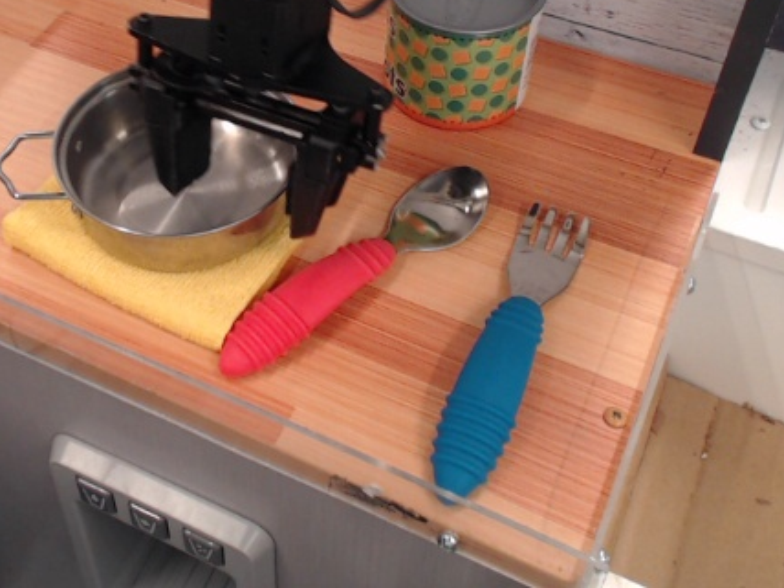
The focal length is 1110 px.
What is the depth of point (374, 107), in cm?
37.5
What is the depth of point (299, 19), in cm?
38.1
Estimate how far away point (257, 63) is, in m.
0.381
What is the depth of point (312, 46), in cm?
40.3
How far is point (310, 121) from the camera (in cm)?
39.7
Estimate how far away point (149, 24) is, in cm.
40.8
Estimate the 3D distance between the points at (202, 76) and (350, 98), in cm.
6.5
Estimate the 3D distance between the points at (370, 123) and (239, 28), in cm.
5.6
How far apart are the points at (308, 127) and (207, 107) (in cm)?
4.1
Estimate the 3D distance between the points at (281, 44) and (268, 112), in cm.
3.4
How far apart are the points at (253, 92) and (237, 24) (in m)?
0.039
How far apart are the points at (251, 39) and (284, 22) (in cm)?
1.4
